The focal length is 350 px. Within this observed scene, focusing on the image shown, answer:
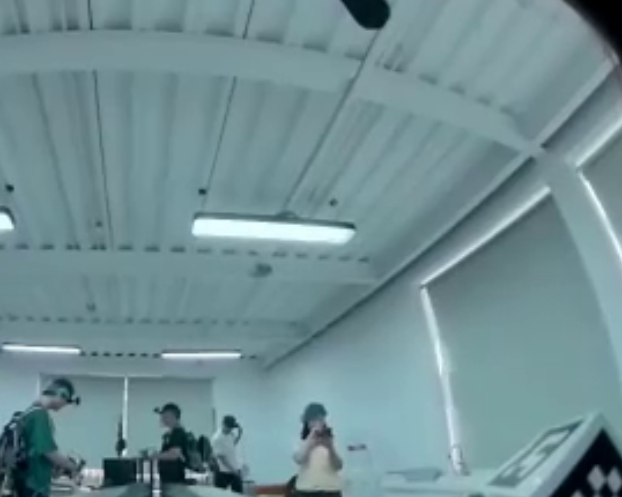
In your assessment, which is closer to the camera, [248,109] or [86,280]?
[248,109]

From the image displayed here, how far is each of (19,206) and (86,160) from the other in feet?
2.437

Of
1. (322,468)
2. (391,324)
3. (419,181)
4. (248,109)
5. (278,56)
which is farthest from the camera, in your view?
(391,324)

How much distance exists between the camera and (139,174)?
6.881ft

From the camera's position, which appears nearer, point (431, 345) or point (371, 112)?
point (371, 112)

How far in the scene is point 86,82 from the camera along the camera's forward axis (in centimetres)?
146.7

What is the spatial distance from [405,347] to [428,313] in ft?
1.414

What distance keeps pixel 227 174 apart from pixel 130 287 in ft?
5.831

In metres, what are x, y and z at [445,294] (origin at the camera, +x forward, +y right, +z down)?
(3.495, 1.275, 0.400)

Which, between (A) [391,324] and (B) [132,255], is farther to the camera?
(A) [391,324]

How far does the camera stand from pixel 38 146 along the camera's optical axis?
1.631m

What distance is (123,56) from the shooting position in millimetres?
1318

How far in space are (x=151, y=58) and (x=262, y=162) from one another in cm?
105.7

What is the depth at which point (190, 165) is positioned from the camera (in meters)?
2.173

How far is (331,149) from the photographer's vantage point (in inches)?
93.70

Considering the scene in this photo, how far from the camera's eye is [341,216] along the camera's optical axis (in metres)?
3.055

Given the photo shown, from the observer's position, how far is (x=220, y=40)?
5.037ft

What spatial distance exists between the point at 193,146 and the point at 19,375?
148.40 inches

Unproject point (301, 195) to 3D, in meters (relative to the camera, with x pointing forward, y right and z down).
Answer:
(2.706, -0.060, -0.392)

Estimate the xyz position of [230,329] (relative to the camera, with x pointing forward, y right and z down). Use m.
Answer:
(4.230, -0.964, 1.002)

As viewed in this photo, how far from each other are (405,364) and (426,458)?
94.0 centimetres

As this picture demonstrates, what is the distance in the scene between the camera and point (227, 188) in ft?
8.049

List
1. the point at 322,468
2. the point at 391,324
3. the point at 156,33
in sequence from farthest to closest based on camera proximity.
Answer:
the point at 391,324 > the point at 322,468 > the point at 156,33
